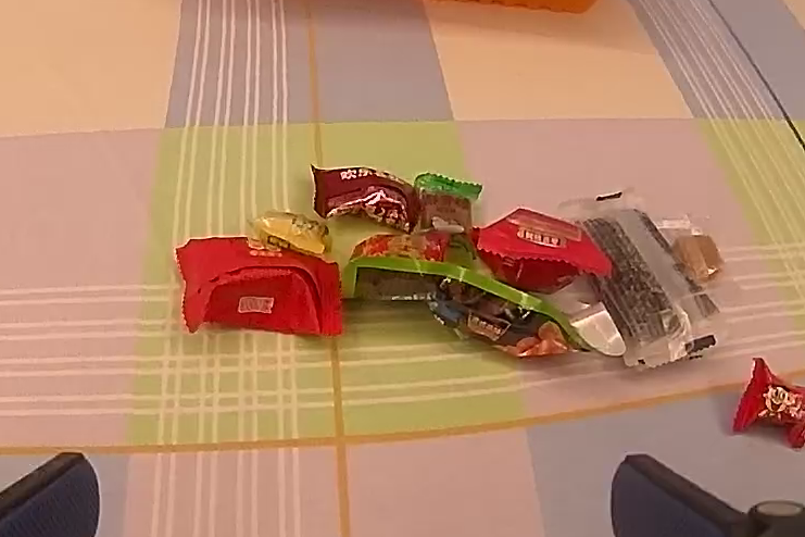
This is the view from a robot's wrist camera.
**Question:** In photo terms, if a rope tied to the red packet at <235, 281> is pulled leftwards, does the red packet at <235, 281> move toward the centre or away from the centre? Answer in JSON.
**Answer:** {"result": "away from the centre"}

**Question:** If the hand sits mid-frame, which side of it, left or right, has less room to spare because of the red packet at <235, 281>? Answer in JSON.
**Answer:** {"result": "left"}

